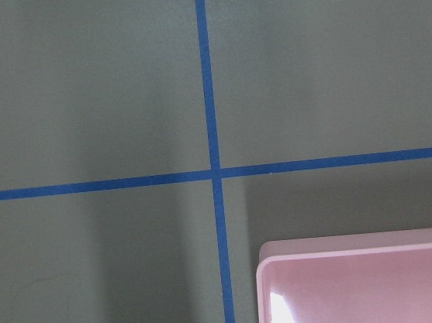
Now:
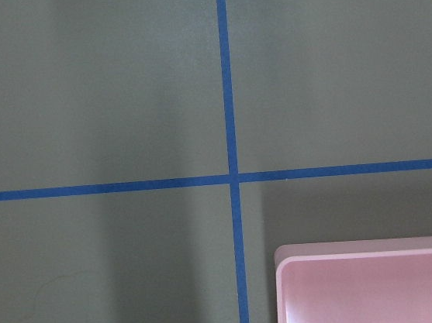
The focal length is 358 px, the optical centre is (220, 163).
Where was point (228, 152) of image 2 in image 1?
[209, 147]
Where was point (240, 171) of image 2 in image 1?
[222, 166]
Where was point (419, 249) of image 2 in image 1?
[407, 245]
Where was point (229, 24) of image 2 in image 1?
[208, 11]
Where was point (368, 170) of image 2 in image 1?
[355, 162]
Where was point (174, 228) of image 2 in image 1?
[155, 227]
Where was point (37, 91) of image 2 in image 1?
[8, 86]
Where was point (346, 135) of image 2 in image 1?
[331, 126]
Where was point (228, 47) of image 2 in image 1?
[207, 36]
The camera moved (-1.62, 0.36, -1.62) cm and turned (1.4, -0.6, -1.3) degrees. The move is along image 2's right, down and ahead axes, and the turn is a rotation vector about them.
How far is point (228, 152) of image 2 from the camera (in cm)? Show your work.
In image 1: (209, 147)
Lens distortion: small
With the camera's turn undone = (209, 147) rotated by (-1.4, 0.6, 1.3) degrees = (213, 156)
Parallax in x = 213 − 228 = -15 px
Pixels from centre = 213 − 220 = -7 px
Depth = (focal length × move right − pixels from centre × move ahead) / parallax = (358 × (-1.62) − (-7) × (-1.62)) / (-15) = (-579.96 − 11.34) / (-15) = -591.3 / (-15) = 39.4 cm
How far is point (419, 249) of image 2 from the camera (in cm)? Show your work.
In image 1: (407, 245)
Lens distortion: small
With the camera's turn undone = (407, 245) rotated by (-1.4, 0.6, 1.3) degrees = (411, 259)
Parallax in y = 259 − 249 = 10 px
Pixels from centre = 259 − 163 = 96 px
Depth = (focal length × move down − pixels from centre × move ahead) / parallax = (358 × 0.36 − 96 × (-1.62)) / 10 = (128.88 − (-155.52)) / 10 = 284.4 / 10 = 28.4 cm
